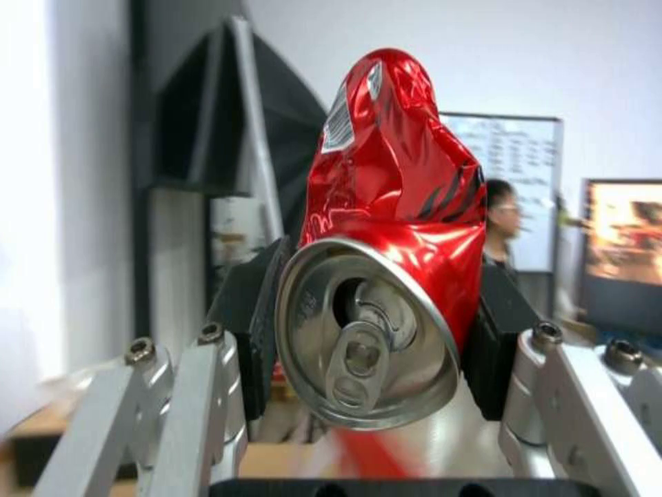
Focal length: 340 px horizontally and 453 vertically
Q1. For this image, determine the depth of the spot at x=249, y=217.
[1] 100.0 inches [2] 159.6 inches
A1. [1]

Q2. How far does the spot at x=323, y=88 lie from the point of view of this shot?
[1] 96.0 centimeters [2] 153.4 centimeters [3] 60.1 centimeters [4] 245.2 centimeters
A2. [4]

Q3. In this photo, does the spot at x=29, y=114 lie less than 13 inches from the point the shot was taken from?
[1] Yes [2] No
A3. [2]

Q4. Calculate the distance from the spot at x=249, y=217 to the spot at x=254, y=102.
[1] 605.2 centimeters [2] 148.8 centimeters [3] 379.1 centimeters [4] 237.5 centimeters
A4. [2]

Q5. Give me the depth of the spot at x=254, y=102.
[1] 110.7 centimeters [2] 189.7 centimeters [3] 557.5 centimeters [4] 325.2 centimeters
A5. [1]

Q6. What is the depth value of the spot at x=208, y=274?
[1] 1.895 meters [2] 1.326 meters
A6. [2]

